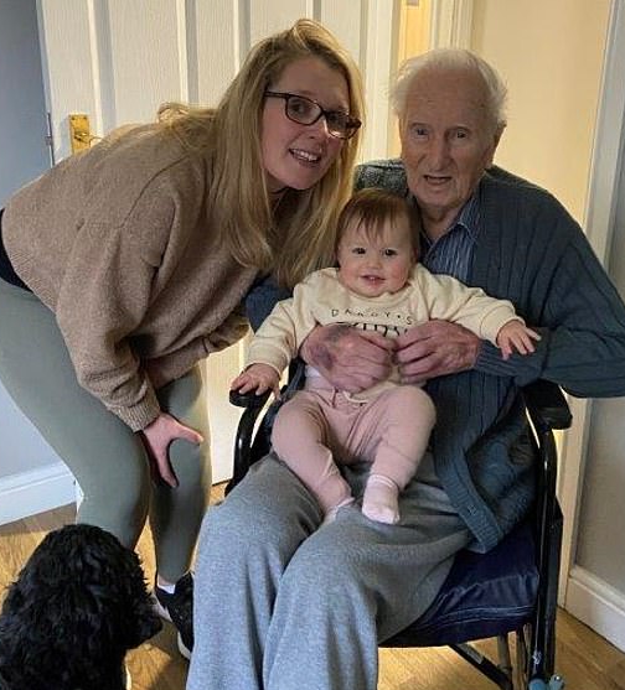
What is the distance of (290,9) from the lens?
2189 mm

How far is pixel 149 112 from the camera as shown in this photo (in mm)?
2074

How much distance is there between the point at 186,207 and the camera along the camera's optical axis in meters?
1.38

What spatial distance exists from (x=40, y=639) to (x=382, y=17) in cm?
188

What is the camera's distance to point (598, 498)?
180cm

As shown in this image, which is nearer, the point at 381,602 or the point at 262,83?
the point at 381,602

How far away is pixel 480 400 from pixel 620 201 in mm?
572

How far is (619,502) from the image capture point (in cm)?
176

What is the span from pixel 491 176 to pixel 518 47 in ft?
5.29

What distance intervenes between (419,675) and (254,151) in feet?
3.76

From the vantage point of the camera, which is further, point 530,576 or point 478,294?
point 478,294

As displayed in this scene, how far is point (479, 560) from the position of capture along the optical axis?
1256 millimetres

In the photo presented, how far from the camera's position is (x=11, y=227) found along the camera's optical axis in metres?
1.53

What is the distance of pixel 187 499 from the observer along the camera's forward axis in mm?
1736

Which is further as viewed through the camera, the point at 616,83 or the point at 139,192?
the point at 616,83

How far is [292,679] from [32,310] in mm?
863

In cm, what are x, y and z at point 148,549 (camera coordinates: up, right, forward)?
(-55, -44, 217)

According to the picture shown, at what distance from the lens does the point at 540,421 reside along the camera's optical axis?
1.24 metres

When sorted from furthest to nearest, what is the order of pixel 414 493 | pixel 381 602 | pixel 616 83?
pixel 616 83
pixel 414 493
pixel 381 602

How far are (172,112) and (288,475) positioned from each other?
72cm

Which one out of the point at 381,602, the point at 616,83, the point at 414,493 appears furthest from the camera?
the point at 616,83

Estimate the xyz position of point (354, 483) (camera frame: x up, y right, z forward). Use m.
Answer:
(-0.24, 0.07, 1.36)

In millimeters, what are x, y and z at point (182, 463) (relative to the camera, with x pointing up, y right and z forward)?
(-248, -270, 1687)
